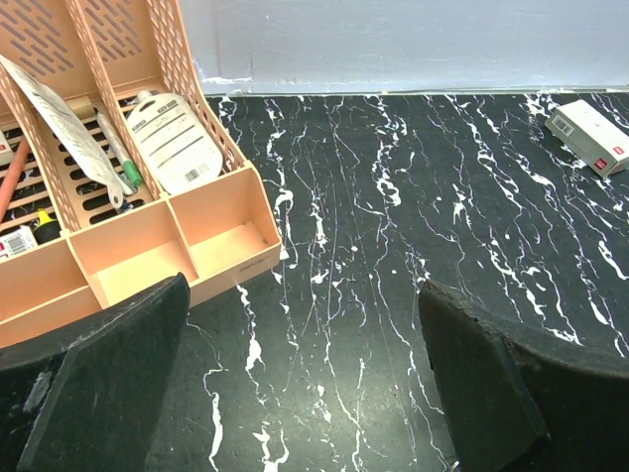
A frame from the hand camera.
Which is nearer in depth, the point at [272, 412] or the point at [125, 375]?
the point at [125, 375]
I'm checking: the point at [233, 361] further than 80 cm from the camera?
no
distance from camera to the point at [625, 301], in cm?
~43.4 cm
